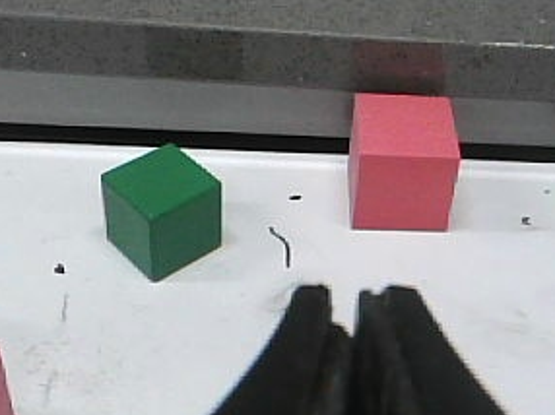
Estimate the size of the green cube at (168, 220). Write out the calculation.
True size: about 6.4 cm
Endpoints: (138, 160), (189, 262)
Size in the image = sqrt((189 - 138)^2 + (262 - 160)^2) = 114 px
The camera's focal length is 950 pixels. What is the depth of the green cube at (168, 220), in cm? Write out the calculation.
Distance from the camera = focal length * true size / size in the image = 950 * 6.4 / 114 = 53.3 cm
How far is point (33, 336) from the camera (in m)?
0.491
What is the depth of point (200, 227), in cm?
53.1
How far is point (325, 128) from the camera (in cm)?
62.5
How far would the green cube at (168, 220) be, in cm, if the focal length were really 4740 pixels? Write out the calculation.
Distance from the camera = focal length * true size / size in the image = 4740 * 6.4 / 114 = 266.1 cm
